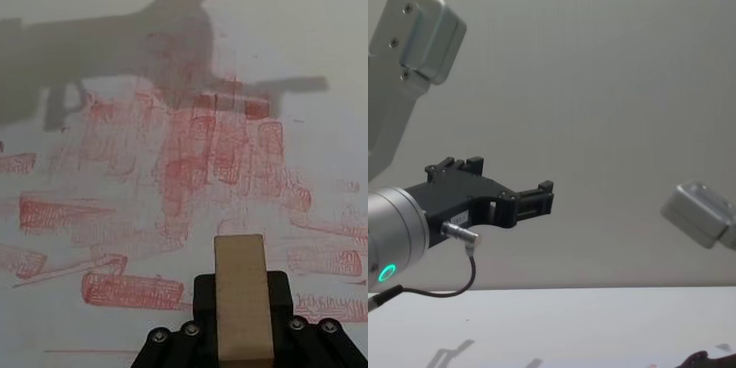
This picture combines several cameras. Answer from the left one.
What's the biggest dimension of the red prints seen at (135, 291) (centimeters)? Use a full sentence.
Answer: In real life, the red prints seen at (135, 291) are about 4.2 centimetres long.
which is nearer, the pale tan stamp seen at (240, 278) or the red prints seen at (135, 291)
Use a full sentence.
Answer: Out of the pale tan stamp seen at (240, 278) and the red prints seen at (135, 291), closest to the camera is the pale tan stamp.
How much is the width of the red prints seen at (135, 291) (centimeters)? Use a full sentence.
Answer: The span of the red prints seen at (135, 291) from edge to edge is 1.3 centimetres.
